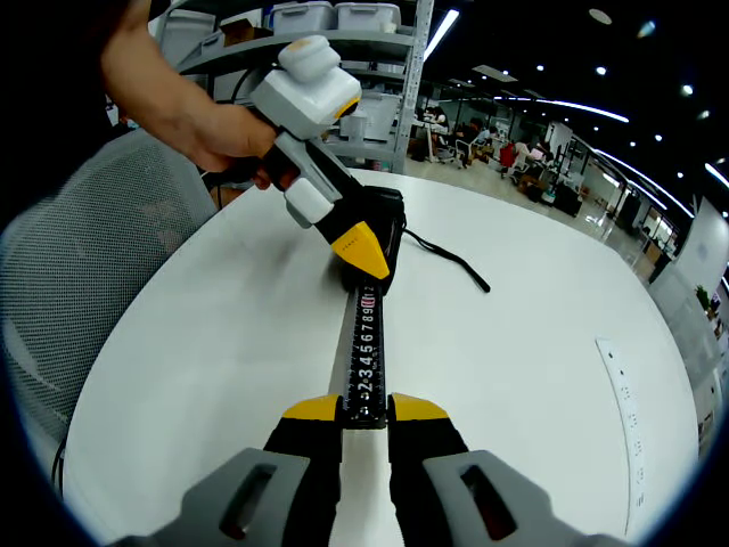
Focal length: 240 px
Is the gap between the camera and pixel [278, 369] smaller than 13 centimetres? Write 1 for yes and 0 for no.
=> 0
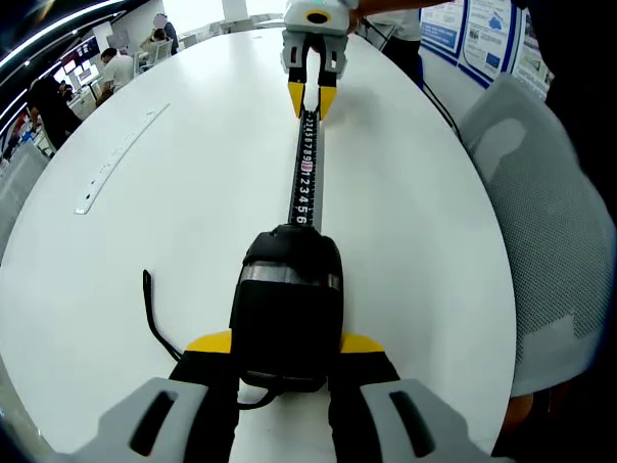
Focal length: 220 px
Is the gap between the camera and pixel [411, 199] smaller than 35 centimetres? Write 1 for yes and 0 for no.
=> 1
